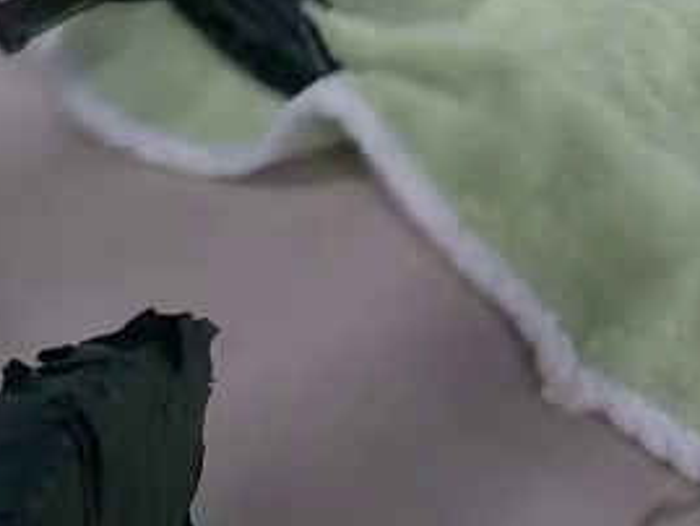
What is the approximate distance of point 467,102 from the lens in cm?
28.8

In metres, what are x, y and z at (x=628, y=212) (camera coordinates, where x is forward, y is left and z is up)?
(0.265, -0.073, 0.013)

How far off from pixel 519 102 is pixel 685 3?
0.085 m

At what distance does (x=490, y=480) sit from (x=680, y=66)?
0.155 meters

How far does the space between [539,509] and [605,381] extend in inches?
1.38

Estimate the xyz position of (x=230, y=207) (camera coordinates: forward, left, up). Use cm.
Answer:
(27.0, 3.0, 1.4)

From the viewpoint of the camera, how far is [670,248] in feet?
0.842

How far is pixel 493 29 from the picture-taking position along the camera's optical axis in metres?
0.311

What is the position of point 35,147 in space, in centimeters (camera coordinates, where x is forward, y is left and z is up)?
(28.2, 8.3, 3.1)

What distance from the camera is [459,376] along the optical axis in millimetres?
238

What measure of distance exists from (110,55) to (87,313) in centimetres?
8.8

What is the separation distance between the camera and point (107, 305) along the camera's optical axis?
251mm

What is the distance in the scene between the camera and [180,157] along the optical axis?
10.99 inches

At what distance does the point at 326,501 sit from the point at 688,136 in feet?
0.487

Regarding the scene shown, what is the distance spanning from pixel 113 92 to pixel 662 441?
0.175 metres

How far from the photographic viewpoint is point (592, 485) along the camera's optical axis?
8.67 inches

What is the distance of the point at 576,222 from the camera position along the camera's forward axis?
0.862ft

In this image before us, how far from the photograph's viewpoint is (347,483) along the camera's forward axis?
22.2cm
